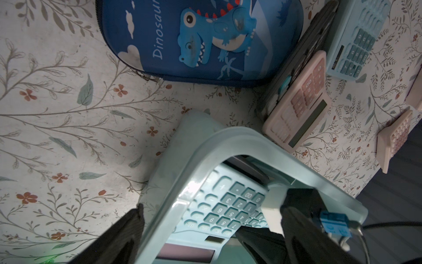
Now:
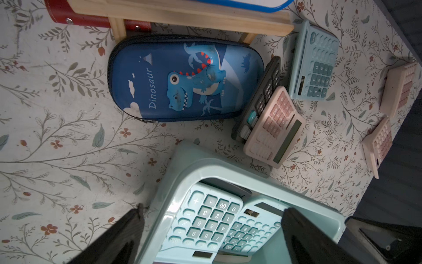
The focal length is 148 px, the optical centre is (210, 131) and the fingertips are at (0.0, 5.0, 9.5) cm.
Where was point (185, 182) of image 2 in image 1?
[209, 158]
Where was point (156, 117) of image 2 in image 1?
[161, 73]
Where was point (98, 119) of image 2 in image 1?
[84, 67]
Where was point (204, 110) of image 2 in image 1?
[222, 72]
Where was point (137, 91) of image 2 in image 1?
[137, 29]
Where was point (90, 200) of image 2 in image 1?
[76, 169]
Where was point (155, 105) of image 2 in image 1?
[161, 54]
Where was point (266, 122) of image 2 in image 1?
[295, 96]
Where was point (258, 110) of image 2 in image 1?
[292, 78]
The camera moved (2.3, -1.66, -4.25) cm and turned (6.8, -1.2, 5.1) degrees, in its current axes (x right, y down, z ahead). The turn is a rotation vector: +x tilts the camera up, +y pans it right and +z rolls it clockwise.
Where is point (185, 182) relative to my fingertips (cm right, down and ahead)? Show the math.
Same point in image 1: (209, 158)
Lens distortion: small
With the camera's turn undone = (209, 158) rotated by (-6.8, 1.2, -5.1) degrees = (215, 176)
Disparity in x = 215 − 185 = 30 px
Pixels from centre = 215 − 210 = 5 px
Depth = (focal length × move right − pixels from centre × move ahead) ÷ disparity = (148 × 2.3 − 5 × (-4.25)) ÷ 30 = (340.4 − (-21.25)) ÷ 30 = 361.65 ÷ 30 = 12.1 cm
Right of the camera ≈ -2.0 cm
Down from the camera ≈ 3.8 cm
From the fingertips = (right, down, depth) − fingertips = (-2.0, 3.8, 12.1) − (0.0, 5.0, 9.5) = (-2.0, -1.2, 2.6) cm
Between the fingers? no
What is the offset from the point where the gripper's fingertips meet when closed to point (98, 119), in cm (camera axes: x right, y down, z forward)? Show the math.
Same point in image 1: (84, 67)
Lens distortion: small, but non-square pixels can throw off triangulation
Depth by eye ≈ 21.3 cm
Right of the camera = (x − centre x) × depth ÷ focal length = (98 − 210) × 21.3 ÷ 148 = -16.1 cm
Down from the camera = (y − centre y) × depth ÷ focal length = (119 − 131) × 21.3 ÷ 148 = -1.7 cm
From the fingertips = (right, down, depth) − fingertips = (-16.1, -1.7, 21.3) − (0.0, 5.0, 9.5) = (-16.1, -6.7, 11.8) cm
Between the fingers? no
